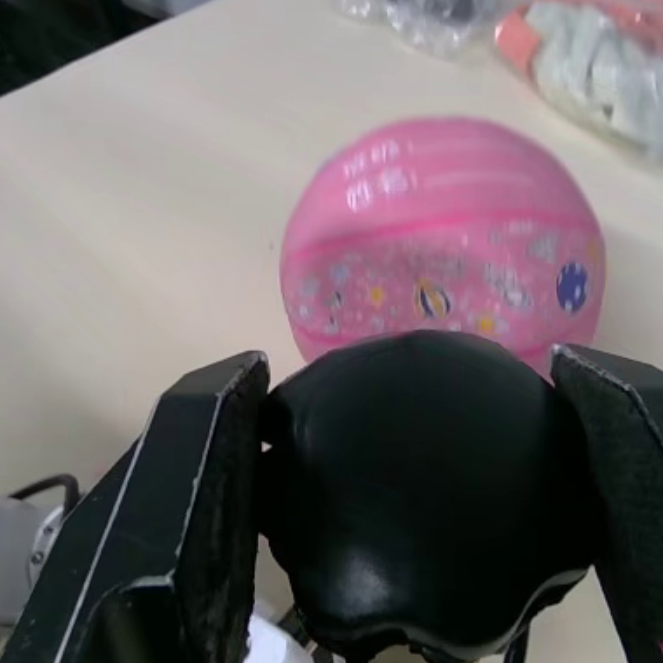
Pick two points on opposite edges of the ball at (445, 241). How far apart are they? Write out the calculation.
True span ≈ 15.6 cm
Opposite edges: (284, 232), (605, 251)
Span in the image = √((605 − 284)² + (251 − 232)²) = 322 px
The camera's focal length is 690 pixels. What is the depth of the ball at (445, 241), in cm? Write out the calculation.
Distance from the camera = focal length × true span ÷ span in the image = 690 × 15.6 ÷ 322 = 33.4 cm
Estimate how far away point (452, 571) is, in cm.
7.0
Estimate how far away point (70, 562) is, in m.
0.059
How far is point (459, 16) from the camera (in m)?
0.655
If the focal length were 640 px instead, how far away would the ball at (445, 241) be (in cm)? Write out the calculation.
Distance from the camera = focal length × true span ÷ span in the image = 640 × 15.6 ÷ 322 = 31.0 cm
